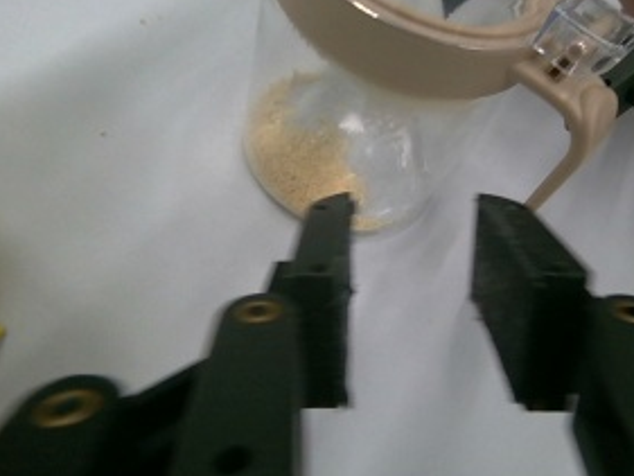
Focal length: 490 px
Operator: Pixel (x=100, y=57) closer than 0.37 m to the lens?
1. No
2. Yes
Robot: 2
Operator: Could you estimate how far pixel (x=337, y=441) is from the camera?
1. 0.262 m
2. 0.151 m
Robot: 2
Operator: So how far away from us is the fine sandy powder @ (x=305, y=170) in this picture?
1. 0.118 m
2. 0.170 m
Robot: 2
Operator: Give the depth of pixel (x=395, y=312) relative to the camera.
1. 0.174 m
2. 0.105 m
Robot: 1
